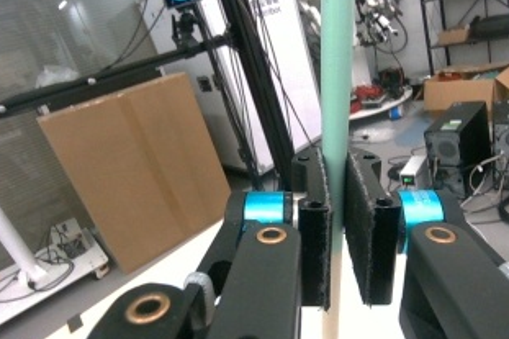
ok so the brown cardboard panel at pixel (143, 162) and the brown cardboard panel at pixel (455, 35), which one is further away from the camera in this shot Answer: brown cardboard panel at pixel (455, 35)
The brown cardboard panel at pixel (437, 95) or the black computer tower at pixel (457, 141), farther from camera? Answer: brown cardboard panel
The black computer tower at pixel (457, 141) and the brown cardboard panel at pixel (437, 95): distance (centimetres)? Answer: 114.1
